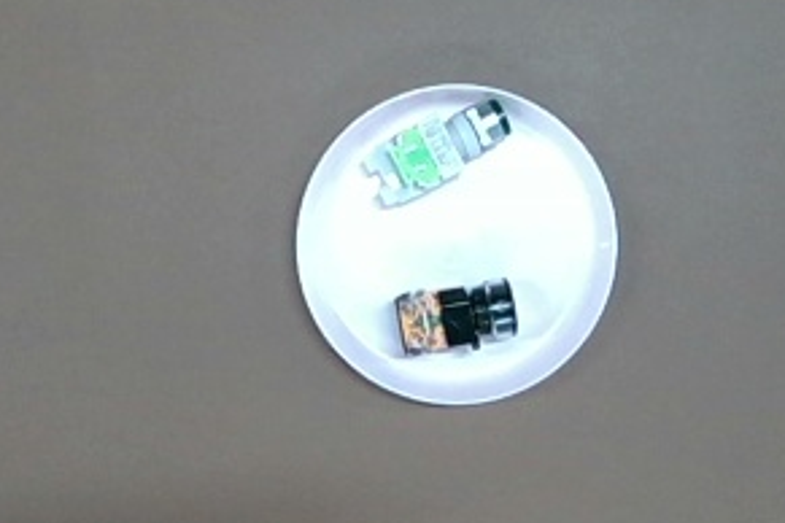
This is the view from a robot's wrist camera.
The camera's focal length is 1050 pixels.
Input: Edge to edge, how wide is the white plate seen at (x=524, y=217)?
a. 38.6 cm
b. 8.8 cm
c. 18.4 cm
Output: c. 18.4 cm
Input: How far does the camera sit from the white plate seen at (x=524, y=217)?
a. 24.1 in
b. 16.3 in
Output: a. 24.1 in
